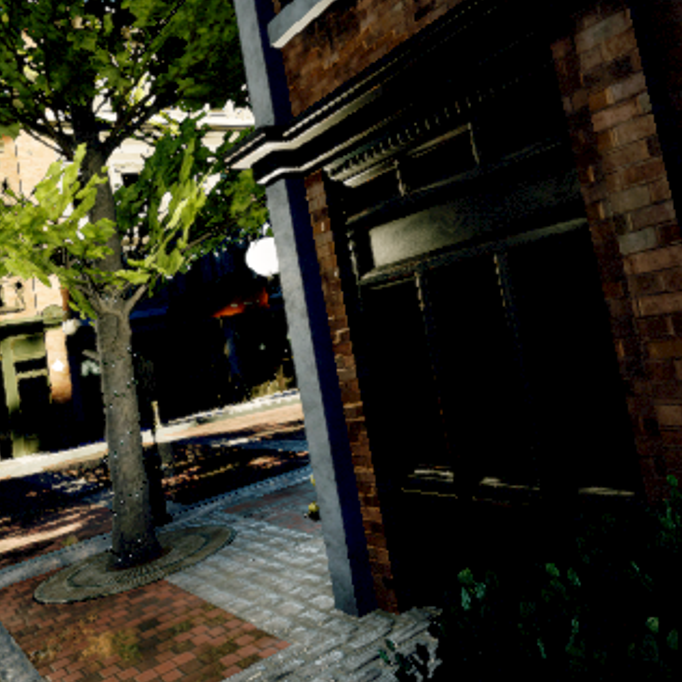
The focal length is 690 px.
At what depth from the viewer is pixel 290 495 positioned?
31.0 feet

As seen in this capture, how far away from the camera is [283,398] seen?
2424cm

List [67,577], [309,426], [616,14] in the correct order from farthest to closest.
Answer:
[67,577] → [309,426] → [616,14]

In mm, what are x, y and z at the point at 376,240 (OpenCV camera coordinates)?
(255, -704, 4793)

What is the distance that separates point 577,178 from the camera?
3.23 m

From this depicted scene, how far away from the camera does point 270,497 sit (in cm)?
962

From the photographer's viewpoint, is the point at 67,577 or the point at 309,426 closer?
the point at 309,426

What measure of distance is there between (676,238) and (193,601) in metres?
5.25

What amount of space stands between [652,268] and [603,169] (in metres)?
0.47

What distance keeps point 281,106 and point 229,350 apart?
21573mm

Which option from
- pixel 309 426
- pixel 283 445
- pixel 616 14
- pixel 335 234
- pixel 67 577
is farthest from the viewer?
pixel 283 445

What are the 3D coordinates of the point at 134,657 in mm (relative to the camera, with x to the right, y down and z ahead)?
(-1360, 2140, 5575)

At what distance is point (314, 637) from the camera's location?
4974mm

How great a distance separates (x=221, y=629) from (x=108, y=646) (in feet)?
2.94

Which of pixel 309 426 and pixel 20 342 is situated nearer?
pixel 309 426

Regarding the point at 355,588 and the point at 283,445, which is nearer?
the point at 355,588

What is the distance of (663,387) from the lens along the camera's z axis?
265 cm

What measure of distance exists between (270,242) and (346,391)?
1.39 metres

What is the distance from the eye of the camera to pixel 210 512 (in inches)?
373

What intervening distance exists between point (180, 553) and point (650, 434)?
19.5ft

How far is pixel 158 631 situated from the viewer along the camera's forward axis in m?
5.94

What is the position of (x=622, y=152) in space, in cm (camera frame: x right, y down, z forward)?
(114, -76, 259)

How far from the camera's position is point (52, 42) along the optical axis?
6.69 meters
